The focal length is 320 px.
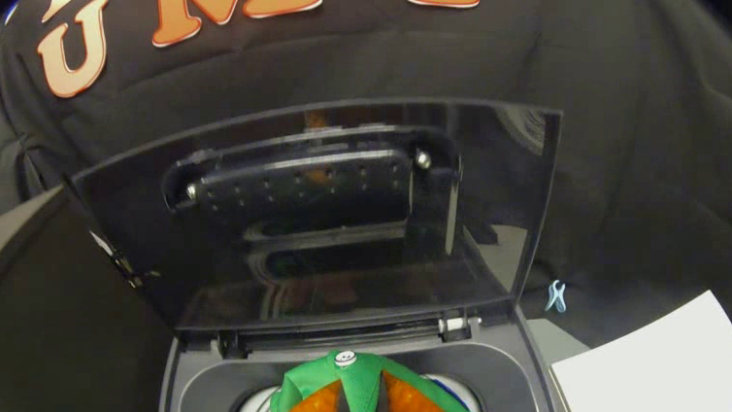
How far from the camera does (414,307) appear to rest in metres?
0.292

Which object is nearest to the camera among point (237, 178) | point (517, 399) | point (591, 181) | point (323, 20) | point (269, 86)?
point (237, 178)

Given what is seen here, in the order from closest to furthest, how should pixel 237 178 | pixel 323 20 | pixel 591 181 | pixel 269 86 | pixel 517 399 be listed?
pixel 237 178 < pixel 517 399 < pixel 323 20 < pixel 269 86 < pixel 591 181

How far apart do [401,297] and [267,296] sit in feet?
0.413

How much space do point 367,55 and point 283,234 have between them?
0.542 metres

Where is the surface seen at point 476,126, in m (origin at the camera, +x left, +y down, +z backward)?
(-0.074, -0.064, -0.202)

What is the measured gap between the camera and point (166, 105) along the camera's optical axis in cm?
61.7

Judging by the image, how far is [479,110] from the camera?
0.641 ft

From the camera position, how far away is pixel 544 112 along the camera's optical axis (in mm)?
195

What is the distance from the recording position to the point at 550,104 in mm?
659

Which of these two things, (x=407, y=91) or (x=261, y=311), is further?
(x=407, y=91)

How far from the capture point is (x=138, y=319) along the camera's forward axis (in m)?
0.279

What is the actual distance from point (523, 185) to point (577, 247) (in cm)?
88.3

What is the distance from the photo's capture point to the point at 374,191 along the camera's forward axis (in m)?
0.224

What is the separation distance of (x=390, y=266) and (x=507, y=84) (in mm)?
627

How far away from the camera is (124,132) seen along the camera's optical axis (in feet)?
2.109

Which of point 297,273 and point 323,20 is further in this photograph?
point 323,20

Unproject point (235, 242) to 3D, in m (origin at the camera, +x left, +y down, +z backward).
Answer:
(0.104, 0.030, -0.236)

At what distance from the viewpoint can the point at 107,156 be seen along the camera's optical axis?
2.239ft

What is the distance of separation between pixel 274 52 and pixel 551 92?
0.641 m

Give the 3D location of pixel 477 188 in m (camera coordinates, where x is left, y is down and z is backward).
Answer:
(-0.083, -0.017, -0.229)

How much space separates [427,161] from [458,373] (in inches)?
10.88
